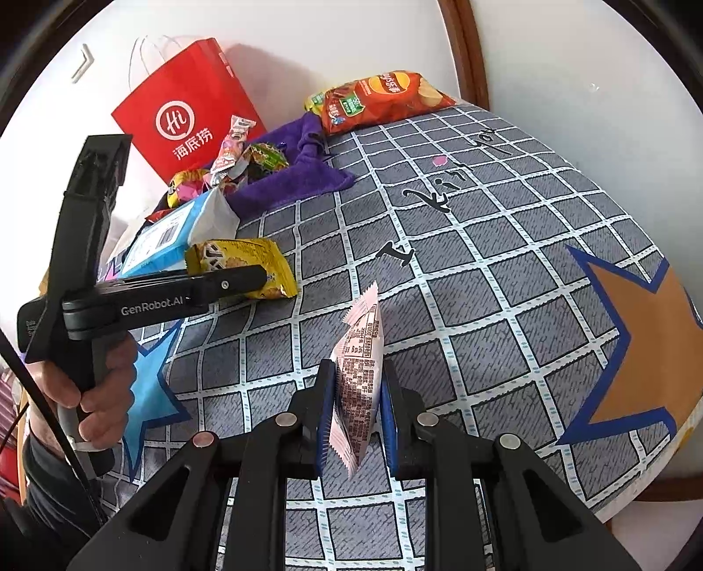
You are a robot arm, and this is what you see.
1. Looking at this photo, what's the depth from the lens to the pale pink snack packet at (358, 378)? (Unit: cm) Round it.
Approximately 10 cm
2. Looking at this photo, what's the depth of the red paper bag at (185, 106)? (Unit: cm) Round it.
Approximately 31 cm
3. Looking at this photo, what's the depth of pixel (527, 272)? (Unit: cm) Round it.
Approximately 14 cm
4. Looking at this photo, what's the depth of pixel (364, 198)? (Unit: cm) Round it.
Approximately 23 cm
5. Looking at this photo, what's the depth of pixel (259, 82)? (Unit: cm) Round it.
Approximately 40 cm
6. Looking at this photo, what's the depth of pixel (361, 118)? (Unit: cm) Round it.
Approximately 33 cm
